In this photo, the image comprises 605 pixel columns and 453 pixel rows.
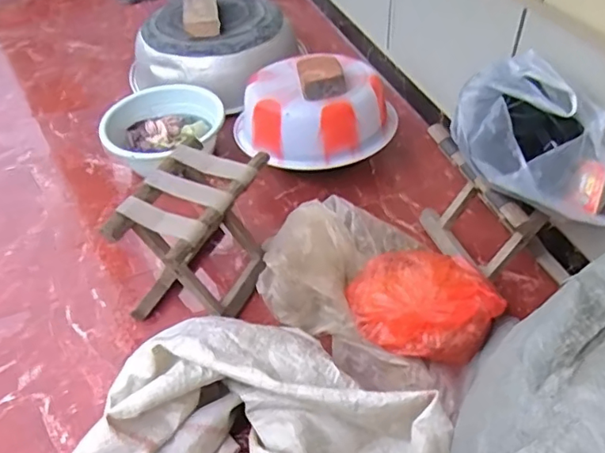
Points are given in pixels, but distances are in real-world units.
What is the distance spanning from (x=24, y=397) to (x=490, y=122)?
1029 mm

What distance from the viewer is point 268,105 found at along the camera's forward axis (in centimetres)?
138.7

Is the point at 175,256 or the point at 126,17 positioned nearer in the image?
the point at 175,256

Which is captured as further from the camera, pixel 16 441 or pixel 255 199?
pixel 255 199

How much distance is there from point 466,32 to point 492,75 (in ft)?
3.365

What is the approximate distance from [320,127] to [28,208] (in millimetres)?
805

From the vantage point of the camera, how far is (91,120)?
68.10 inches

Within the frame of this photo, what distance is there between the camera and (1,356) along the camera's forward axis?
115.9 cm

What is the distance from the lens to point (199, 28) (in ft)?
5.439

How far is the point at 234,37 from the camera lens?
1.702 metres

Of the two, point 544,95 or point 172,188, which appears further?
point 172,188

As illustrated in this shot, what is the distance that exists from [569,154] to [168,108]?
1.056 meters

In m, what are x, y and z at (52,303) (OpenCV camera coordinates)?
(-0.565, 0.174, 1.245)

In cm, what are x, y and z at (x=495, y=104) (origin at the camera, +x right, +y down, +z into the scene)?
(34.7, -21.9, 99.1)

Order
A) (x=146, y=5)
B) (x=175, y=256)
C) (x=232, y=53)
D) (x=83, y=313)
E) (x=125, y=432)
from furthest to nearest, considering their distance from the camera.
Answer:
(x=146, y=5) → (x=232, y=53) → (x=83, y=313) → (x=175, y=256) → (x=125, y=432)

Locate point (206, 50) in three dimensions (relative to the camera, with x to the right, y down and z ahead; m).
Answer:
(-0.301, -0.551, 1.722)

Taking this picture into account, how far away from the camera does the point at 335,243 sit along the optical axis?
46.22 inches

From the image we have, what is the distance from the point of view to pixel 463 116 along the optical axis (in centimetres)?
101.3

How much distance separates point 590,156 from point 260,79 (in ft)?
2.776

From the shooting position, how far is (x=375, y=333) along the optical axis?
1085 mm

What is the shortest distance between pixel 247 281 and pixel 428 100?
868 millimetres

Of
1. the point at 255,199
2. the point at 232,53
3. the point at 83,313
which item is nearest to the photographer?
the point at 83,313

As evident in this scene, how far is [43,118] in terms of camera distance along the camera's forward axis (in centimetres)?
174.3
